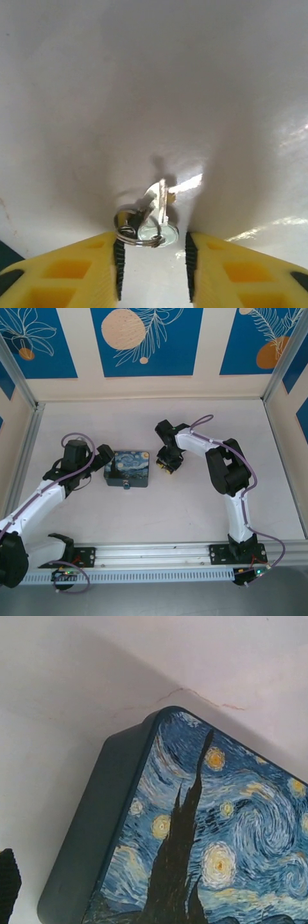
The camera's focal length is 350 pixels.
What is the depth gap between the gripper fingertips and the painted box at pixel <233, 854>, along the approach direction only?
69 mm
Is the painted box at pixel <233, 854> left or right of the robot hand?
Right
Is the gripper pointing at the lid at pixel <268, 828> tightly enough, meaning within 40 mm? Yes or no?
No
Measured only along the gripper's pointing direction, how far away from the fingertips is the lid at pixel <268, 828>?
89 mm
